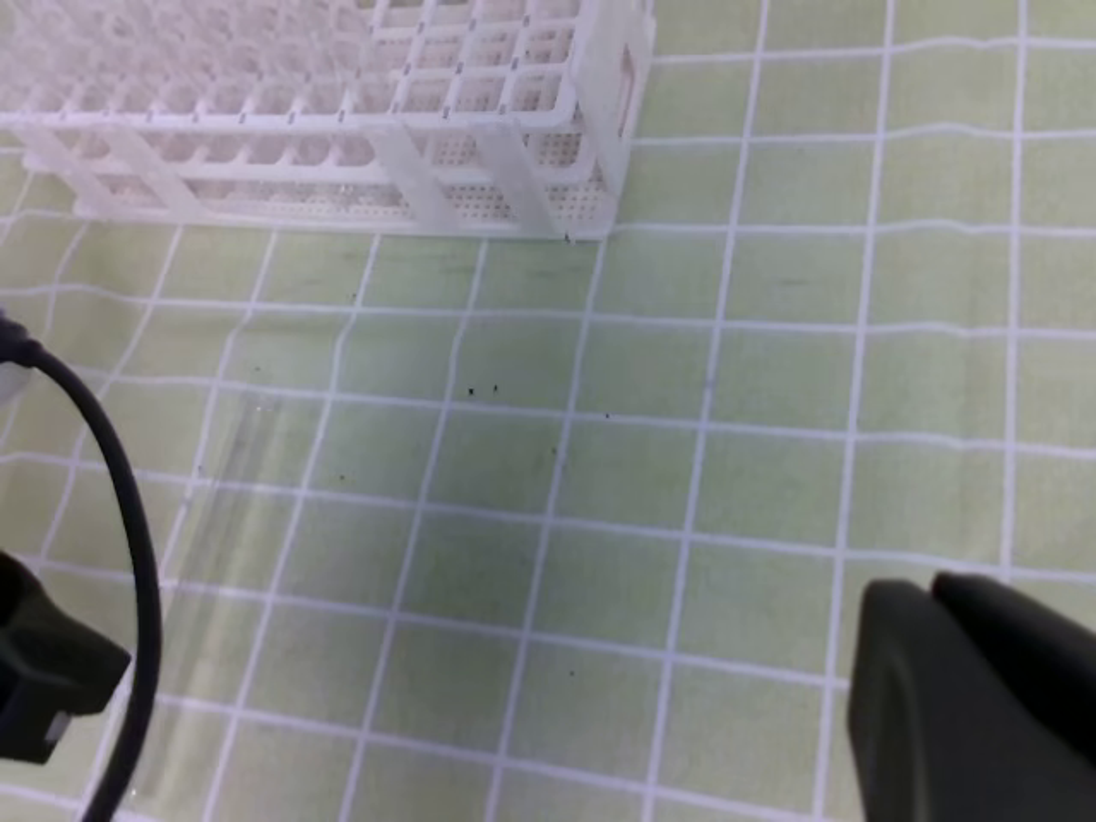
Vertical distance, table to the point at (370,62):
6.4 cm
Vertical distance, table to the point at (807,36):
0.0 cm
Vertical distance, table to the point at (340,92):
6.4 cm
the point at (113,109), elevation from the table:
6.2 cm
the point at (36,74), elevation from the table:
6.2 cm
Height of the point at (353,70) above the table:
6.4 cm
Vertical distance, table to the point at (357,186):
2.4 cm
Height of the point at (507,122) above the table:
6.7 cm
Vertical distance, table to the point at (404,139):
5.8 cm
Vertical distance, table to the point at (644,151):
0.0 cm
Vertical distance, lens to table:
32.3 cm
